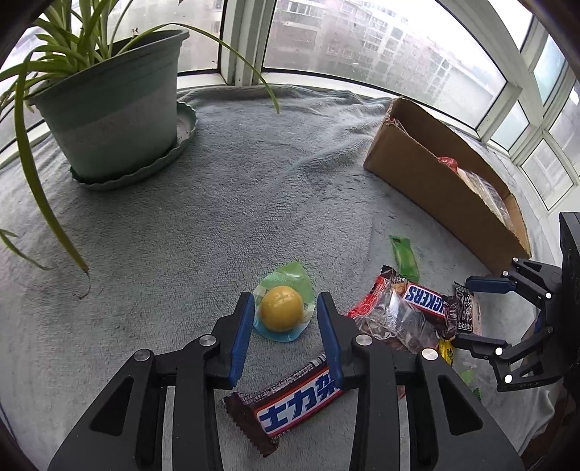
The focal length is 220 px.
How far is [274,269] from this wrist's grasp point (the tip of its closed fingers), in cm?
2.4

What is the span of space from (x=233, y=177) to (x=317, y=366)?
155mm

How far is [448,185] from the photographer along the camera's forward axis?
0.169 meters

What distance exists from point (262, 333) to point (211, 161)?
0.497ft

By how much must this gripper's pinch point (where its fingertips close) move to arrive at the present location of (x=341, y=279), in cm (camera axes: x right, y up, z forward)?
(3.9, 0.8, 2.1)

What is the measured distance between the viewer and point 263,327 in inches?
4.91

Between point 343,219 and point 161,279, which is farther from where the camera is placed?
point 343,219

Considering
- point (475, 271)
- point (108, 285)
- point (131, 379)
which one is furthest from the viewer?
point (475, 271)

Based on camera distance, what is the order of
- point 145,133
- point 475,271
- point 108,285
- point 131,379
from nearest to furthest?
point 131,379
point 108,285
point 145,133
point 475,271

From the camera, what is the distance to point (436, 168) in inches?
6.56

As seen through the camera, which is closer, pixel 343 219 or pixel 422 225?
pixel 343 219

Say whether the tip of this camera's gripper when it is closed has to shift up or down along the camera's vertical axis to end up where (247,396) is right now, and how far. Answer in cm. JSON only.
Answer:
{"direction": "down", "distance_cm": 4.6}

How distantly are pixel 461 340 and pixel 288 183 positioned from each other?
204mm

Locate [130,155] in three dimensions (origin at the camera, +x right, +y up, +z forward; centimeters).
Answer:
(-12.5, 6.9, 13.8)

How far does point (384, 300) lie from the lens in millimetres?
127

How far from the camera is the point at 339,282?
5.90 inches

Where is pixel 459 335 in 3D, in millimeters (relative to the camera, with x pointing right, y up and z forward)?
(146, -79, 132)

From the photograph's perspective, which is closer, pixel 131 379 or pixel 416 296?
pixel 131 379

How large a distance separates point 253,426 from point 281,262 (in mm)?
105

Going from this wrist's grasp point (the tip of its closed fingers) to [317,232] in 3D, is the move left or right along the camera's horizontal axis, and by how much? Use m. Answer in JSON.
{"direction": "right", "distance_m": 0.025}

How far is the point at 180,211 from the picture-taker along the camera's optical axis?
0.154 meters

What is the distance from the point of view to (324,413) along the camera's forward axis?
10.4cm

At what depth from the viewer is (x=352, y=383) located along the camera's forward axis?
0.063 meters

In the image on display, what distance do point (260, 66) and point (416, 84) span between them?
1.246 ft

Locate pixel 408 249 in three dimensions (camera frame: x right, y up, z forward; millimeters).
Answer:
(108, -7, 176)

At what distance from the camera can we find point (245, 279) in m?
0.139

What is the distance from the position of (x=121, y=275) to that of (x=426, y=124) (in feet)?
1.362
